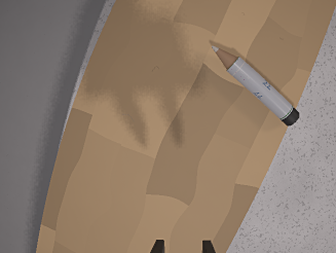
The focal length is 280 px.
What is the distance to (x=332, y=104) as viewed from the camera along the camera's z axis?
250mm

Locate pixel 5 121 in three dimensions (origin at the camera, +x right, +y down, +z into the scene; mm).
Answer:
(-666, -37, 1014)

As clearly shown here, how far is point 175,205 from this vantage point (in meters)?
0.27

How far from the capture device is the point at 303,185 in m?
0.26

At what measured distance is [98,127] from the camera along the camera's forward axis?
26.1 centimetres

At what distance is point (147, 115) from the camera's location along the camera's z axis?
0.847ft

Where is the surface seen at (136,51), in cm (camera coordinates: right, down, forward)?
(-3.0, -6.9, 25.2)

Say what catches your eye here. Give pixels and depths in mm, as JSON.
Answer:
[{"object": "marker", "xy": [258, 86], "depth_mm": 234}]

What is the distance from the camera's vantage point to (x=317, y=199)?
0.26m

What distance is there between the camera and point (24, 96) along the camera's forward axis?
1.00 meters

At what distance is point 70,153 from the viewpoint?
0.27 metres
